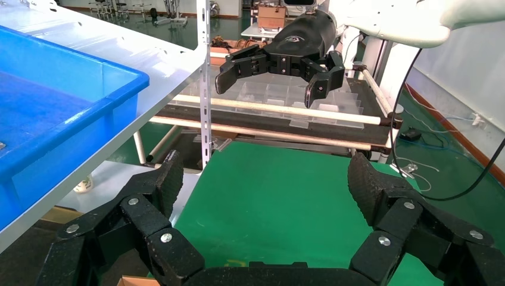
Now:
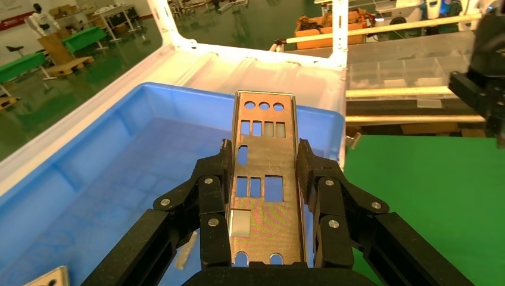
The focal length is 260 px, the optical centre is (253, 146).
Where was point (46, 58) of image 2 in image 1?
out of view
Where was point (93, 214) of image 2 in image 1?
out of view
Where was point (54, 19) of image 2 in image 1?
out of view
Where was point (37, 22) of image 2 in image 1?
out of view
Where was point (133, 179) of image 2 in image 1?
out of view
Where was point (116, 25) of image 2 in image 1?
out of view
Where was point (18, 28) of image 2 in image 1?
out of view
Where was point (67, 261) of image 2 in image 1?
out of view
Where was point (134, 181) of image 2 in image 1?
out of view
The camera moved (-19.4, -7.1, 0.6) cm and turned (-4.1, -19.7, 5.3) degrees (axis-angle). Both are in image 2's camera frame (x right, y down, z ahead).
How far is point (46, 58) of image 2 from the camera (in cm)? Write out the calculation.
In image 1: out of view, so can't triangulate
Estimated depth ≈ 458.2 cm
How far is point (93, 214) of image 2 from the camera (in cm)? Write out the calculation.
In image 1: out of view, so can't triangulate
Estimated depth ≈ 36.5 cm
